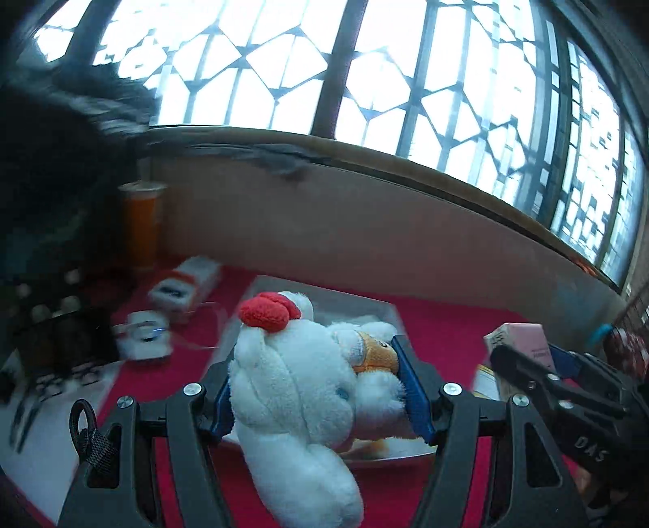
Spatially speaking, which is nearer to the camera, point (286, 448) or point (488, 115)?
point (286, 448)

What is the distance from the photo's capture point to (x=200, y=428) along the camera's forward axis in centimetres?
6.0

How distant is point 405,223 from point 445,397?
0.488m

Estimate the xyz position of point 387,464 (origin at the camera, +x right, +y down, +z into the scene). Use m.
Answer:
(0.071, 0.211, 0.210)

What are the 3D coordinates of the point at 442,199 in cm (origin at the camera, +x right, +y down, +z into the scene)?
(27.4, -17.0, 50.9)

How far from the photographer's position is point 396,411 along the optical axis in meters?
0.082

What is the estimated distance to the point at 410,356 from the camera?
0.096m

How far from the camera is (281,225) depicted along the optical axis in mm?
493

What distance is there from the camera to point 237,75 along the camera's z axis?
0.516m

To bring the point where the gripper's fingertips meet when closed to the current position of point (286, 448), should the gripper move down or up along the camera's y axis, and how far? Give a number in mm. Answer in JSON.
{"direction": "down", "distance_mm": 20}

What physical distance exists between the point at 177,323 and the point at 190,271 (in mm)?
101

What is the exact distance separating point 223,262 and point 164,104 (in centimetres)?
56.2

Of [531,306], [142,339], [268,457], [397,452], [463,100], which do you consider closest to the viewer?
[268,457]

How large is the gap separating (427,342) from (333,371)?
1.369 feet

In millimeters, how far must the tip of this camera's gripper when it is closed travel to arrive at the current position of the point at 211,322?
284

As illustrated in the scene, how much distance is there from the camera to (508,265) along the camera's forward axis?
23.03 inches

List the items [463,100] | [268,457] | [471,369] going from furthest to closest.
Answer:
1. [463,100]
2. [471,369]
3. [268,457]

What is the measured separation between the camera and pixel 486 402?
6.8 cm

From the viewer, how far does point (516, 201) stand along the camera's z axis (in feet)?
2.465

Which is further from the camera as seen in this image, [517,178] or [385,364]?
[517,178]

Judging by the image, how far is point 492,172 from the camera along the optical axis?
27.32 inches

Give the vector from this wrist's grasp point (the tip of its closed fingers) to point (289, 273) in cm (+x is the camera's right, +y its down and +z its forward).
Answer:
(-7.3, -3.3, 40.8)

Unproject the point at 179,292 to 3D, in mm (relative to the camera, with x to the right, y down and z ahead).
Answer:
(-217, 29, 334)

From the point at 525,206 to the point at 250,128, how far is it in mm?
992

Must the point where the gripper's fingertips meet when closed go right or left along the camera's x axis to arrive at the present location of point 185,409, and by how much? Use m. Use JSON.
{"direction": "left", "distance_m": 0.043}

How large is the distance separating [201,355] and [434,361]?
1.223ft

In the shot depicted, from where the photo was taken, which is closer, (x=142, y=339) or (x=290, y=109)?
(x=142, y=339)
